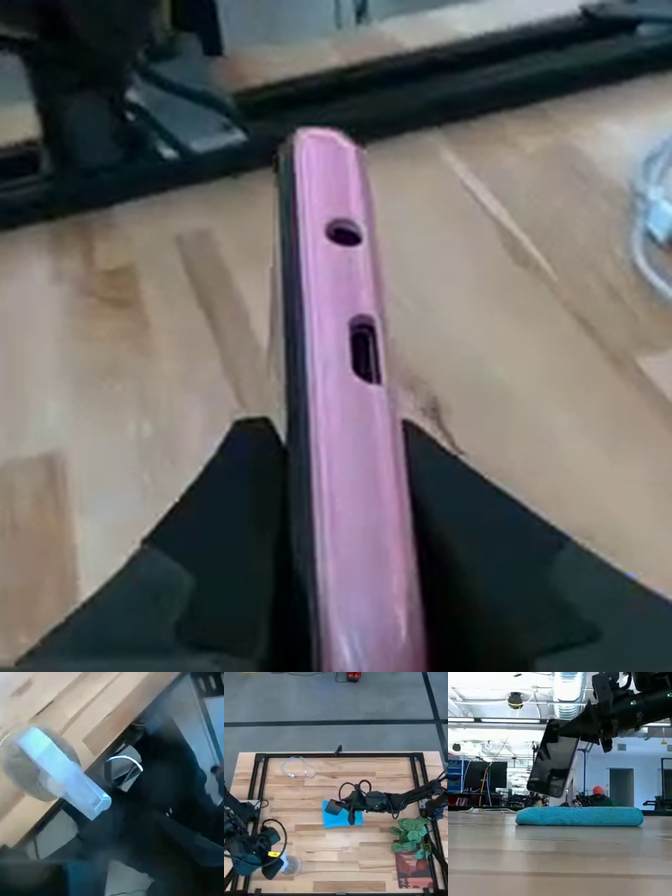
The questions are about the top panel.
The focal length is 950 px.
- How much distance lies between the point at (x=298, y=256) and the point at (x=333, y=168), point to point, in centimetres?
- About 1.4 cm
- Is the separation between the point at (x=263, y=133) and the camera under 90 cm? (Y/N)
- Y
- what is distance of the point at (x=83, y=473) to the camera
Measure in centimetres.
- About 35.3 cm
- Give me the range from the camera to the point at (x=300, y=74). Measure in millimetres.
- About 594 mm
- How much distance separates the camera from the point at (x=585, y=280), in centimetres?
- About 42.4 cm
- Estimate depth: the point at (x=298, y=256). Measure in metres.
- About 0.101 m
